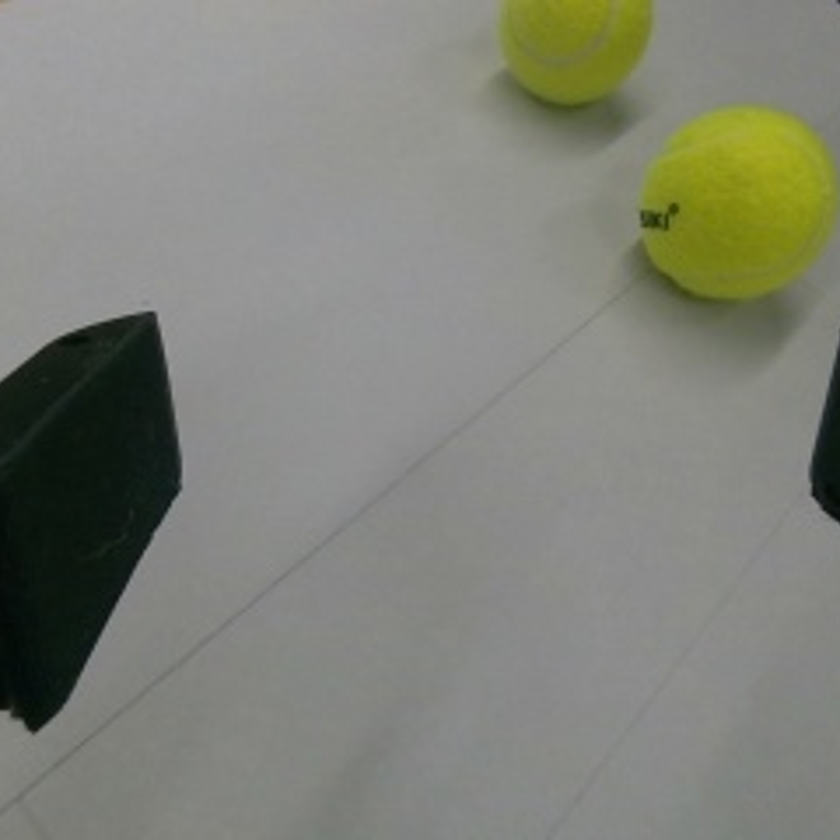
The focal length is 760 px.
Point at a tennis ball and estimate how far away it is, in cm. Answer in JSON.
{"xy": [740, 208], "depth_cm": 24.3}
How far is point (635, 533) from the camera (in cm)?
22.7
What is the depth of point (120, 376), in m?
0.09
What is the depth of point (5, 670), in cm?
6.9
